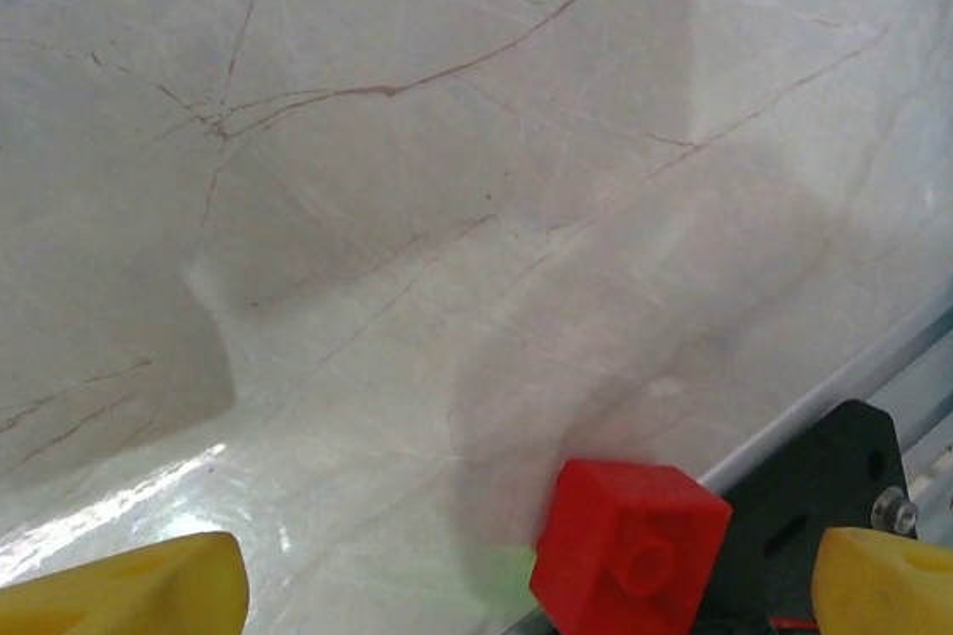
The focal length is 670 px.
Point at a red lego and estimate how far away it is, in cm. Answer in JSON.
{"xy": [628, 545], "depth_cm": 13.0}
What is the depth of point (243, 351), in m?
0.112
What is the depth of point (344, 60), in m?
0.107
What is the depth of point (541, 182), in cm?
12.8
